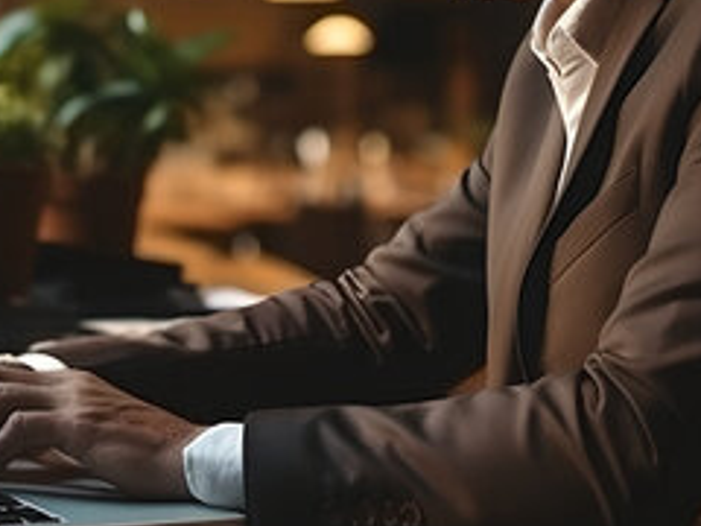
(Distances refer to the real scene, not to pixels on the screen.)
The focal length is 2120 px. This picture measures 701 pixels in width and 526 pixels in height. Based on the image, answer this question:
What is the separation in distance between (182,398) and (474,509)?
64 cm

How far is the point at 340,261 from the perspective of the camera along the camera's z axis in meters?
8.53

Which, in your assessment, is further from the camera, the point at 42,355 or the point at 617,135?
the point at 42,355

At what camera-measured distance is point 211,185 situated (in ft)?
52.5

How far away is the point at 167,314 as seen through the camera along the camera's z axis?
9.53 ft

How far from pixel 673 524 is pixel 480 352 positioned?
0.87 metres

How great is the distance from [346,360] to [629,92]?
0.55m

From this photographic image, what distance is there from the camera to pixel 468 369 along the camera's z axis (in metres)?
2.32

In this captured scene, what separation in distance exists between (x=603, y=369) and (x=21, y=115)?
5.46ft

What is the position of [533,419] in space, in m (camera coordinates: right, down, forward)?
(0.12, 0.11, 1.47)

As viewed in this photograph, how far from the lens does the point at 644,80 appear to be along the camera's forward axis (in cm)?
172

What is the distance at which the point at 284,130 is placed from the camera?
27.6m

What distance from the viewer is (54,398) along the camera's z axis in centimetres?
156

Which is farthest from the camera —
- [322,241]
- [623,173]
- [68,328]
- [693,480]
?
[322,241]

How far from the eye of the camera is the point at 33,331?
2544 millimetres

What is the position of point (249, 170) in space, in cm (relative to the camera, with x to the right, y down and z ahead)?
(-87, -79, 1831)

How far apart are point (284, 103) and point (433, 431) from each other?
26.4m

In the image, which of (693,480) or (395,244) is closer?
(693,480)

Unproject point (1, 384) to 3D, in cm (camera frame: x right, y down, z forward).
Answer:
(-26, 9, 158)

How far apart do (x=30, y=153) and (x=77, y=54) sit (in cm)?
77

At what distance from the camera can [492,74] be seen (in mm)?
15980

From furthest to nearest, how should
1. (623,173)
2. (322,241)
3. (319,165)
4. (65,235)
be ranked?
1. (319,165)
2. (322,241)
3. (65,235)
4. (623,173)

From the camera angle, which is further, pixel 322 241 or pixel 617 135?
pixel 322 241
